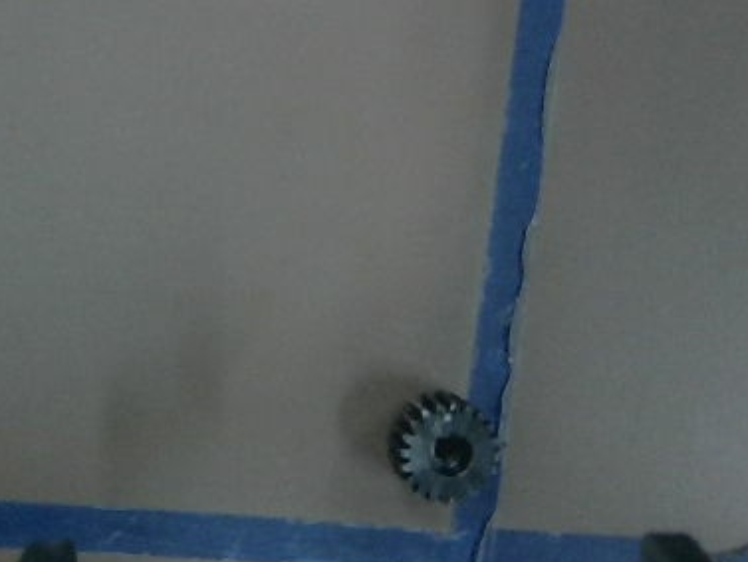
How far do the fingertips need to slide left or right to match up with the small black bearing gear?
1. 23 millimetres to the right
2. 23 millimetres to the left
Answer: 1
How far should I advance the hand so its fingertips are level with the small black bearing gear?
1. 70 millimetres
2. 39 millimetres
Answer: 2
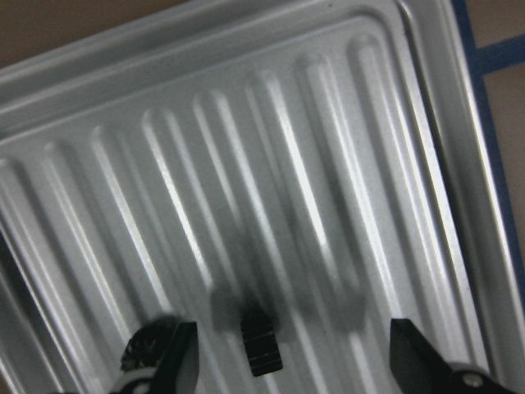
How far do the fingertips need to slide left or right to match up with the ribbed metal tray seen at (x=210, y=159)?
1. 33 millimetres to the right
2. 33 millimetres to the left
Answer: 2
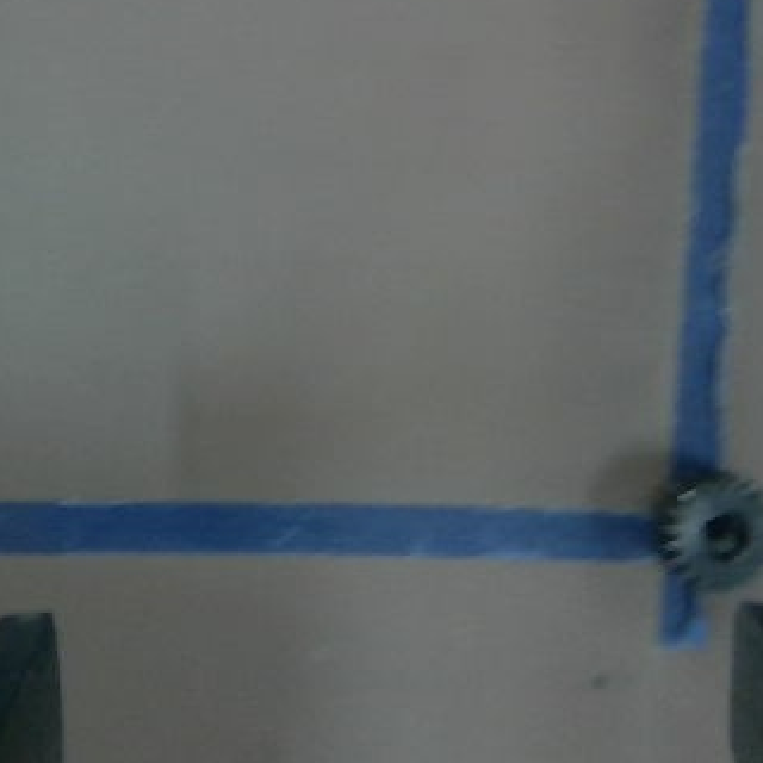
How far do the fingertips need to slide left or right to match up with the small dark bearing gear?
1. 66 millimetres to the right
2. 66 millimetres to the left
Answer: 1
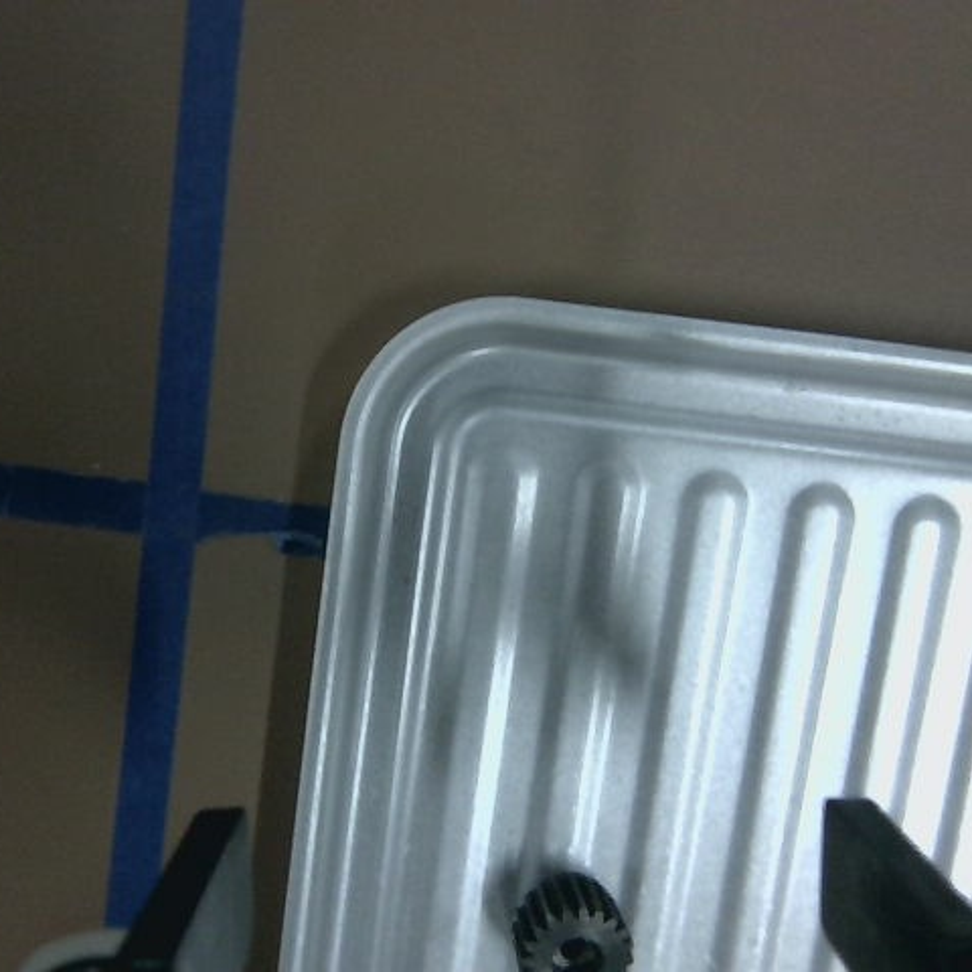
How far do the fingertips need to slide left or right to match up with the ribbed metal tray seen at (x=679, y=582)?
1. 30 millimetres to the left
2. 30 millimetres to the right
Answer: 2
